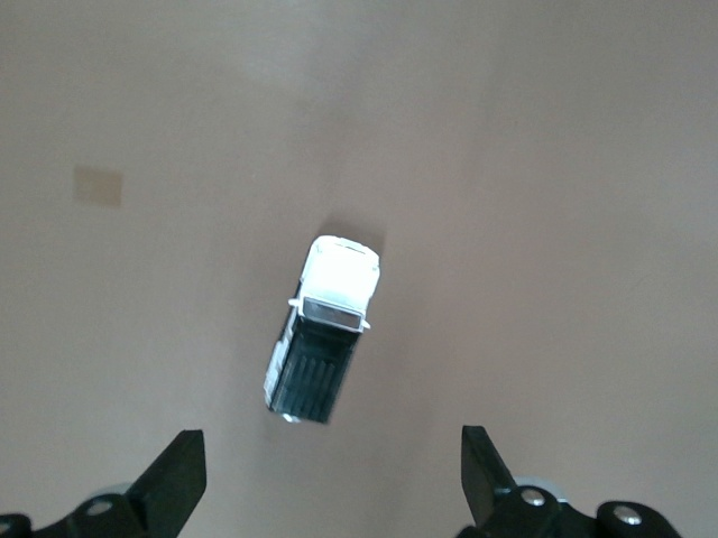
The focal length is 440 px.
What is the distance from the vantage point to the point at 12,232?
0.284 metres

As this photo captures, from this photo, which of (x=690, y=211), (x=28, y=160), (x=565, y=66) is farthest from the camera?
(x=690, y=211)

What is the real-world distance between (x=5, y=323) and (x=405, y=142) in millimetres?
304

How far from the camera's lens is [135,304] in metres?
0.306

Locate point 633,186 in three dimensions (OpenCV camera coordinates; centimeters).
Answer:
(21.3, -6.9, 33.9)

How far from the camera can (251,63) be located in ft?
0.920

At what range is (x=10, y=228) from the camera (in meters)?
0.283

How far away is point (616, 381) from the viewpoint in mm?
380

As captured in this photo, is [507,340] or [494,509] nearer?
[494,509]

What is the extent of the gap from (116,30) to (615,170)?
361 mm

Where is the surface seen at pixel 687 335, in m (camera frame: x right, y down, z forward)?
(0.286, 0.054, 0.379)

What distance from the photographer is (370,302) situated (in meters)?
0.332

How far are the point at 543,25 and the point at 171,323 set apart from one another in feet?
1.107

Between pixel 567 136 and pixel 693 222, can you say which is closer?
pixel 567 136

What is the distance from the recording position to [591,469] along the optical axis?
1.310 ft

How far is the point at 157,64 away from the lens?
0.273 metres

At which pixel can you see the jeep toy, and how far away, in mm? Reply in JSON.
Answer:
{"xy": [322, 327], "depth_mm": 288}

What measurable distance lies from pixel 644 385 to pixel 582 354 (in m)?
0.073
